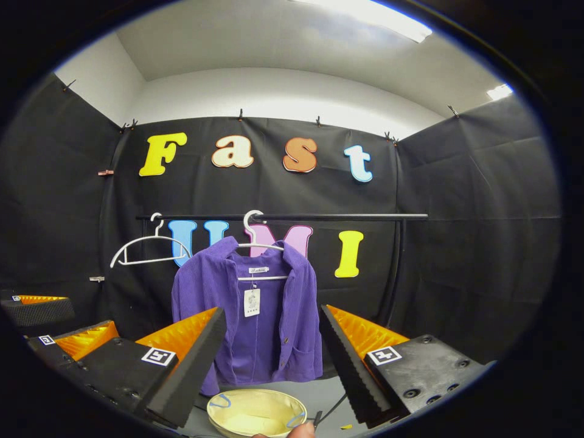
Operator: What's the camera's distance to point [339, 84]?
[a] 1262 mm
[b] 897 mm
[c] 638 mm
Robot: a
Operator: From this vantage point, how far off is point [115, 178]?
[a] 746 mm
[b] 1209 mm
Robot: a
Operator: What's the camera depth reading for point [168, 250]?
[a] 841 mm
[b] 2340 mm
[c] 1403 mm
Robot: a
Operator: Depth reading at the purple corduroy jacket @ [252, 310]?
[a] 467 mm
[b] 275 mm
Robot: a
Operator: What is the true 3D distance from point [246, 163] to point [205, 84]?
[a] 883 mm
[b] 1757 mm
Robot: a
